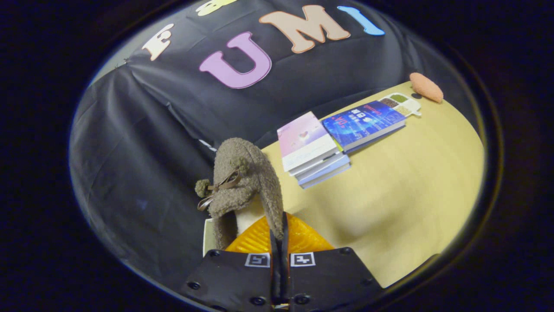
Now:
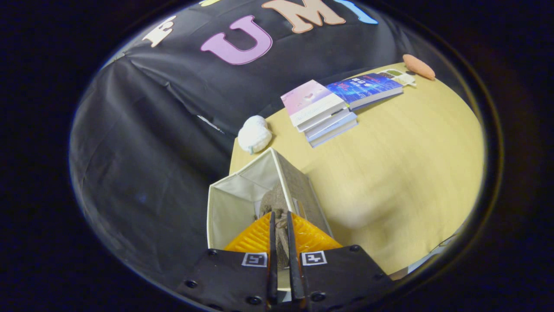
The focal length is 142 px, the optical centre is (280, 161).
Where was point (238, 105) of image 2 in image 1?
[238, 130]
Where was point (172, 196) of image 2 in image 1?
[173, 218]
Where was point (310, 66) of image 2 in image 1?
[311, 90]
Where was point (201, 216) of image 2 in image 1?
[199, 236]
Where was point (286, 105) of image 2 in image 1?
[281, 142]
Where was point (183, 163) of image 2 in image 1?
[183, 187]
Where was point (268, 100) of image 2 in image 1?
[268, 127]
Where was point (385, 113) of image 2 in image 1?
[381, 153]
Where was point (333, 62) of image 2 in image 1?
[334, 87]
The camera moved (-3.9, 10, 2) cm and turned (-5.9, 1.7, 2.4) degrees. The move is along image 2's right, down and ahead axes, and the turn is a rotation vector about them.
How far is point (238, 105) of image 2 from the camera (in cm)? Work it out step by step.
Same point in image 1: (238, 130)
Lens distortion: too large to triangulate
Depth by eye ≈ 74.1 cm
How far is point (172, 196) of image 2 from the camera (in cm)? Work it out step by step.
Same point in image 1: (173, 218)
Lens distortion: too large to triangulate
Depth by eye ≈ 43.6 cm
